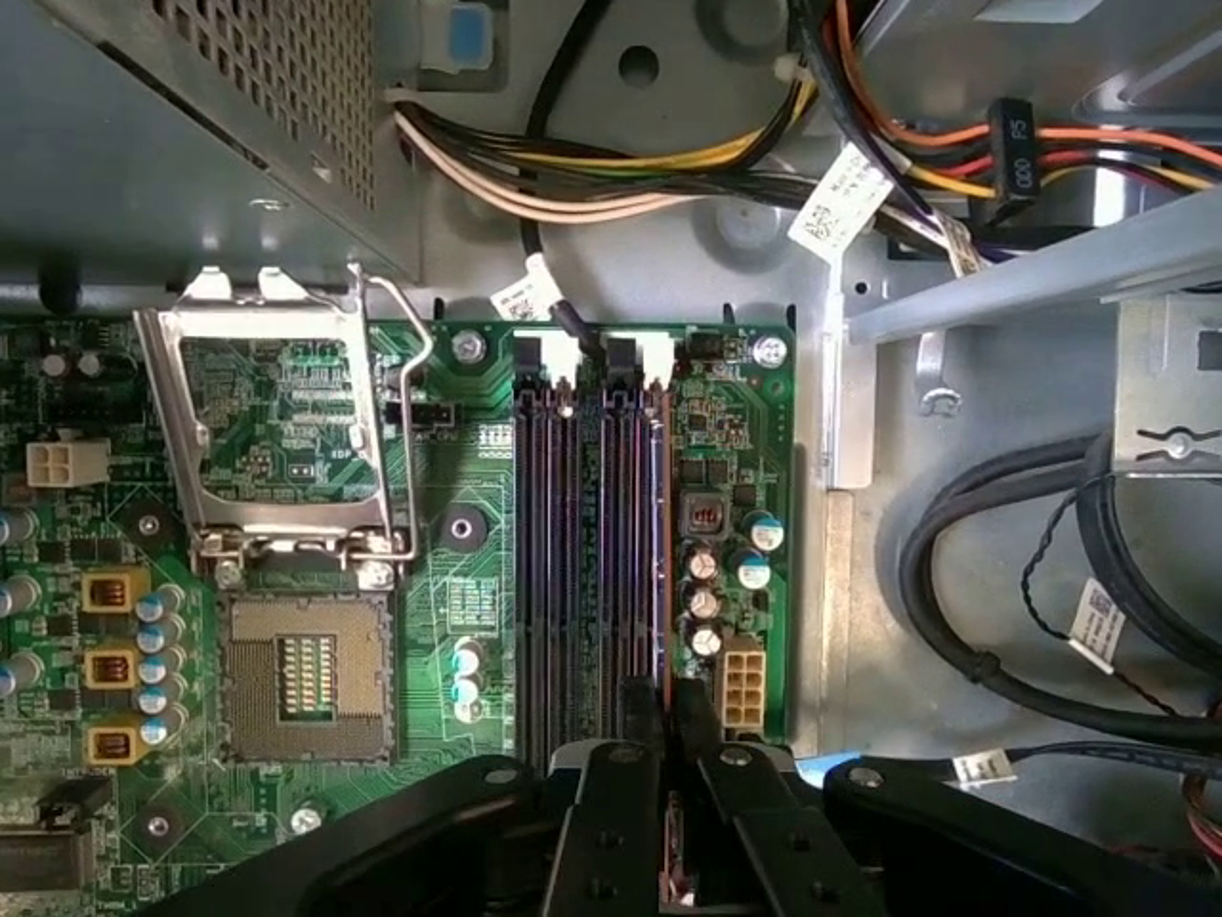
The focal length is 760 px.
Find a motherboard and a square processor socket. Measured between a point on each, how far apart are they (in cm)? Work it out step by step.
Motherboard: at (205, 705), depth ≈ 18.4 cm
Square processor socket: at (308, 660), depth ≈ 18.3 cm
Difference across the image ≈ 2.8 cm
Depth difference = 18.4 - 18.3 = 0.1 cm
Distance = √(difference across the image² + depth difference²) = √(2.8² + 0.1²) = 2.8 cm
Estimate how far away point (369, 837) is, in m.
0.087
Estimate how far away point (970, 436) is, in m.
0.200
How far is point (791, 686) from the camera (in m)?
0.200
